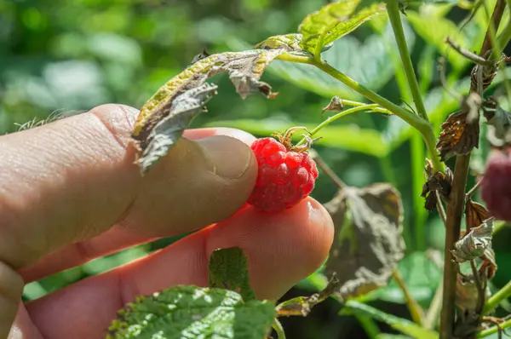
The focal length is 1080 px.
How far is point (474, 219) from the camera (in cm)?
28.2
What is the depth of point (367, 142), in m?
0.402
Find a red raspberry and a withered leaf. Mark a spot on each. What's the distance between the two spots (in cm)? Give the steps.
Red raspberry: pixel (281, 176), depth ~ 28.9 cm
Withered leaf: pixel (194, 98), depth ~ 24.4 cm
Difference across the image ~ 2.7 cm
Depth difference = 28.9 - 24.4 = 4.5 cm
Distance = sqrt(difference across the image**2 + depth difference**2) = sqrt(2.7**2 + 4.5**2) = 5.2 cm
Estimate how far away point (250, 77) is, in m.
0.244
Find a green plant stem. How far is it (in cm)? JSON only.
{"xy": [378, 100], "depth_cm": 25.7}
